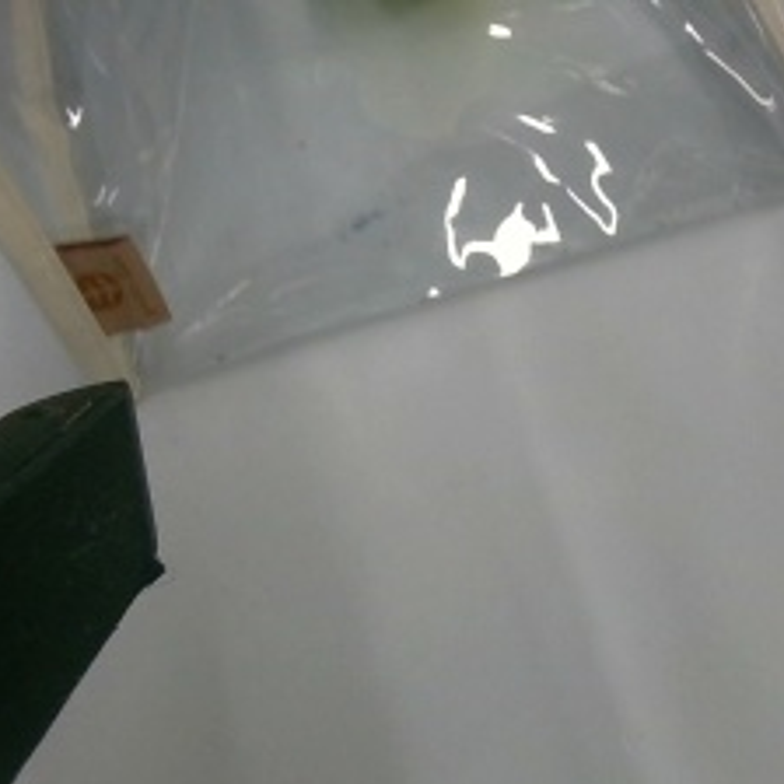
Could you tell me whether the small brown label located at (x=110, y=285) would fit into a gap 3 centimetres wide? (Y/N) Y
